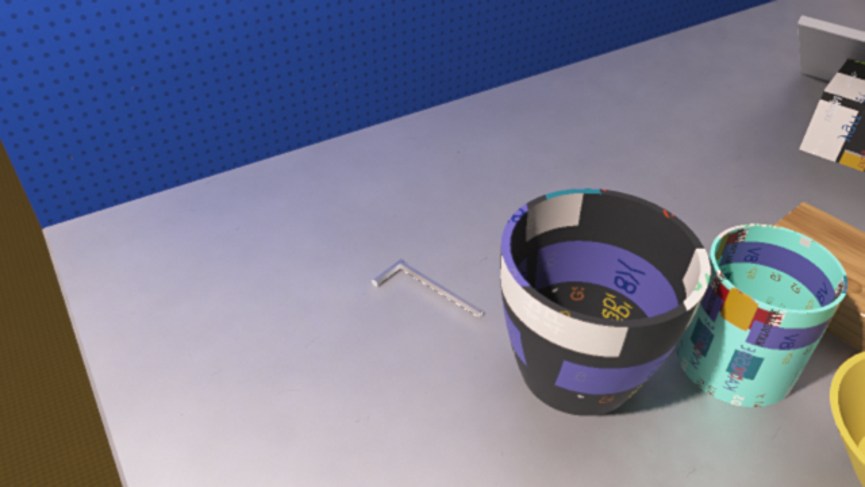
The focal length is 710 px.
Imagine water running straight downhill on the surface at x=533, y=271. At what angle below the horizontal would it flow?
79°

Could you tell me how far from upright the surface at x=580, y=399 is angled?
16°

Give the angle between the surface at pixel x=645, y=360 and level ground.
82°

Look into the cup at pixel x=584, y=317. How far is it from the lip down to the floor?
7 cm

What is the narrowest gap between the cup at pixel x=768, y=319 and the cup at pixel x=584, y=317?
1 cm

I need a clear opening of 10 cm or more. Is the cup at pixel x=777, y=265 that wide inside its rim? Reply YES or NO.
NO

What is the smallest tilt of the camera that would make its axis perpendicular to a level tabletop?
48°

